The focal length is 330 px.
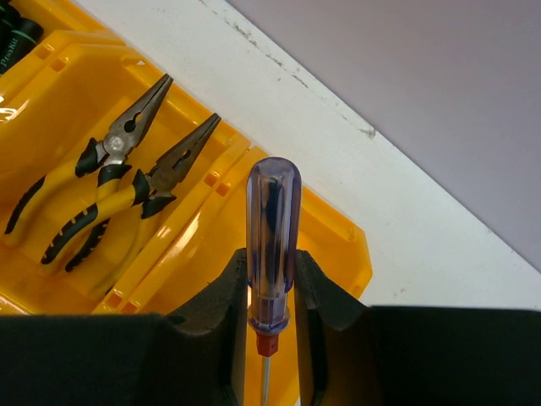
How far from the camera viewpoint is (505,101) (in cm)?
23.7

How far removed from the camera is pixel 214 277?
26.2cm

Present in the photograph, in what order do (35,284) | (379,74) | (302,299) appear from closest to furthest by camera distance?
(302,299) < (35,284) < (379,74)

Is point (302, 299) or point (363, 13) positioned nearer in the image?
point (302, 299)

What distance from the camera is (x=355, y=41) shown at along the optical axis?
27.1cm

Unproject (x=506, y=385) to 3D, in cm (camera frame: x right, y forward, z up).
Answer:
(2.1, 3.0, -1.7)

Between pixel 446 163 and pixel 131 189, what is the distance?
28.2 centimetres

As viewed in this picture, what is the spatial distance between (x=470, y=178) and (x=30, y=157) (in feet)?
1.19

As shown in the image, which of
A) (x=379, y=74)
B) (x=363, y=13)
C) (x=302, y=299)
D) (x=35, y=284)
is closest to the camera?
(x=302, y=299)

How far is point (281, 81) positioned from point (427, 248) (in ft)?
0.72

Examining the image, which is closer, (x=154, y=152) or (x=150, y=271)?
(x=150, y=271)

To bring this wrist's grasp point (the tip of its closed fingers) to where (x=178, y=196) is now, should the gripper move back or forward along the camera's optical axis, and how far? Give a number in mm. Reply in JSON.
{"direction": "forward", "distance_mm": 98}

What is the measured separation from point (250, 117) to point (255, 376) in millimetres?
213

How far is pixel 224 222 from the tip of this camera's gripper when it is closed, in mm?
113

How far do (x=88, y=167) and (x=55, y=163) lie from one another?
0.080ft

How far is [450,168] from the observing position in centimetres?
32.2

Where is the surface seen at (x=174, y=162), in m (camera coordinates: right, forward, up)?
(-0.070, 0.233, 0.030)

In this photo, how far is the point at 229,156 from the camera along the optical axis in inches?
8.63

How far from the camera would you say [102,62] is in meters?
0.22

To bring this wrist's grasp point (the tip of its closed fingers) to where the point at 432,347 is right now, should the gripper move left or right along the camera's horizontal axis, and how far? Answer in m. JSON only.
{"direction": "right", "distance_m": 0.018}

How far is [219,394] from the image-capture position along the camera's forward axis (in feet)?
0.20

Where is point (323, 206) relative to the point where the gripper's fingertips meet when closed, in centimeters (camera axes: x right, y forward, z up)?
(4.2, 12.2, 2.2)

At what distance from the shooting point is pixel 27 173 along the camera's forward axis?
0.22 metres

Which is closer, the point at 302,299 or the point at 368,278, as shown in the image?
the point at 302,299

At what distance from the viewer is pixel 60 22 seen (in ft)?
0.77

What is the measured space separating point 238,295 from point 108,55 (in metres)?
0.20

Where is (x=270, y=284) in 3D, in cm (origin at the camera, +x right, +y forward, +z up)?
(-0.1, 12.2, -2.9)
